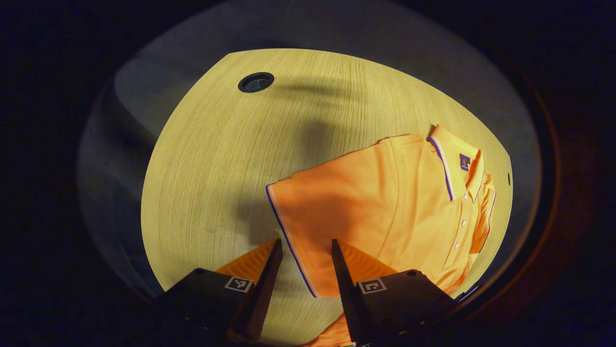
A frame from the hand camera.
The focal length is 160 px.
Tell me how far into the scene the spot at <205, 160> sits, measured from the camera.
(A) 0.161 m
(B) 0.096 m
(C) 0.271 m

A

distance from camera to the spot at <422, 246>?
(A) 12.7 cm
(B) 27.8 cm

A

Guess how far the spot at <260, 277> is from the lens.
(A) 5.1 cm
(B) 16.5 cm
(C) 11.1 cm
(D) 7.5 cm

D

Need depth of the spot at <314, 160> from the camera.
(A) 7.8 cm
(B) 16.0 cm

B

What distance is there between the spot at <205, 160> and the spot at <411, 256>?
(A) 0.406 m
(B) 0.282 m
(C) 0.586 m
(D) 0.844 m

B

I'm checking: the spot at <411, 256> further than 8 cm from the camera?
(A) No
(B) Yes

B

